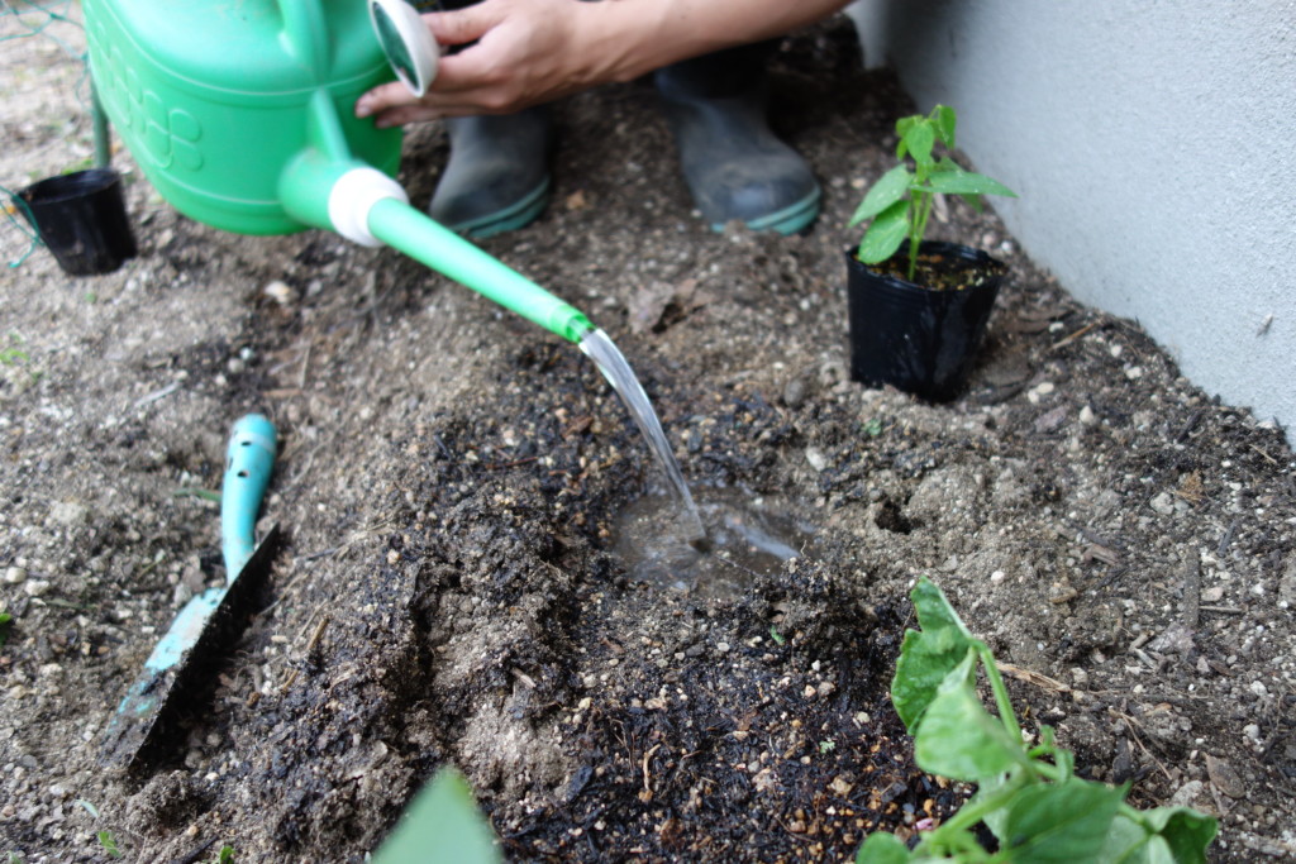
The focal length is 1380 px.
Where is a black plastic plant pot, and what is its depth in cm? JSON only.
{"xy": [920, 318], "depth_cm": 89.3}
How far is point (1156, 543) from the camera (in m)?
0.81
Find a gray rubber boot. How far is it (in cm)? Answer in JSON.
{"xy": [735, 143], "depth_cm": 112.0}
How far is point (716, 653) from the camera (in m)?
0.78
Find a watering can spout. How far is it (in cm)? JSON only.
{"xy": [413, 235], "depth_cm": 88.3}
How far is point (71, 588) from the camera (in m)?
0.84
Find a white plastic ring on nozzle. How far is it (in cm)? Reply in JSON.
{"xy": [361, 203], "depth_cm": 90.7}
